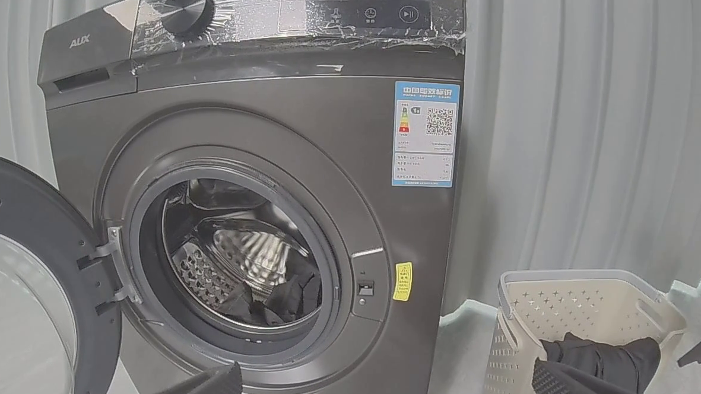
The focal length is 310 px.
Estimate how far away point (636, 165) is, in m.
0.858
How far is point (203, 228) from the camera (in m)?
0.690
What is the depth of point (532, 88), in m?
0.813
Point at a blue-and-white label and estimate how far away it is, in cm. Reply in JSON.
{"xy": [426, 109], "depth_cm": 30.7}
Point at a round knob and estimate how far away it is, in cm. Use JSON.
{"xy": [189, 8], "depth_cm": 25.6}
